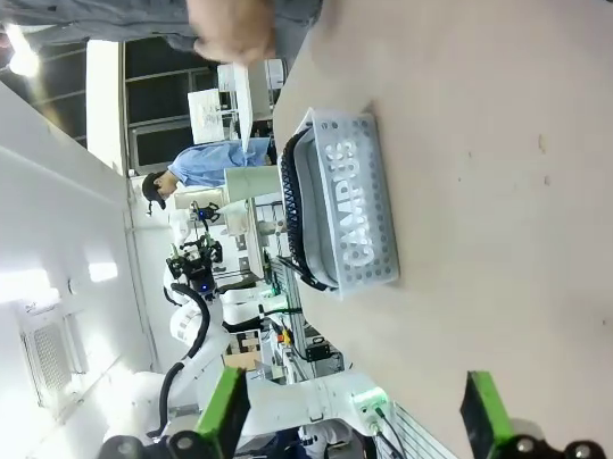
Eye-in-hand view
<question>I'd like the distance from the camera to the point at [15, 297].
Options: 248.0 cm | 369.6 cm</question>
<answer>248.0 cm</answer>
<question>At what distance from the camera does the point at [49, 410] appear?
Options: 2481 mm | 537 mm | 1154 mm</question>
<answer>2481 mm</answer>
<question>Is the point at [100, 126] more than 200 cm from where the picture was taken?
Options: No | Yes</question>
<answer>Yes</answer>
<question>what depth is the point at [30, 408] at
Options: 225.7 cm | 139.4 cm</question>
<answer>225.7 cm</answer>
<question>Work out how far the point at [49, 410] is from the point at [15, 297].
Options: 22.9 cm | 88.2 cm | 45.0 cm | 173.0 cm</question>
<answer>88.2 cm</answer>
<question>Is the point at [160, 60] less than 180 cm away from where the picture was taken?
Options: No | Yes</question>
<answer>No</answer>
